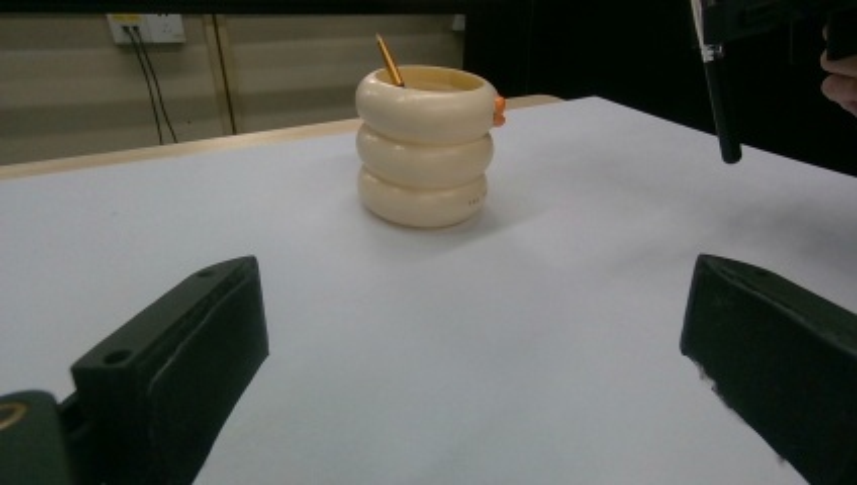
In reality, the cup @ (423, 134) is 9.5 cm wide.
